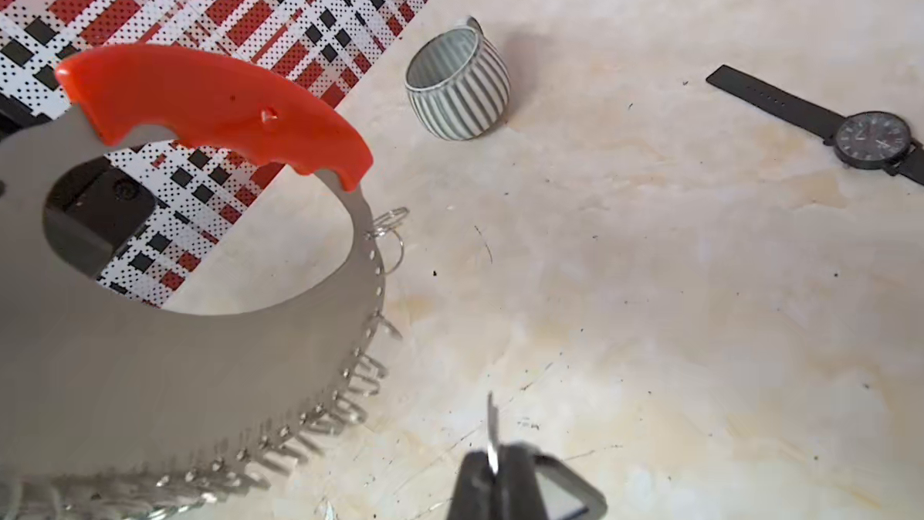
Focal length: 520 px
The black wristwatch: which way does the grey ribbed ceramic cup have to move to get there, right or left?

Right.

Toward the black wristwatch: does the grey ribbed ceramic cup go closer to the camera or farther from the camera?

Closer.

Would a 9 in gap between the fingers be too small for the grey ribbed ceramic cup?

No.

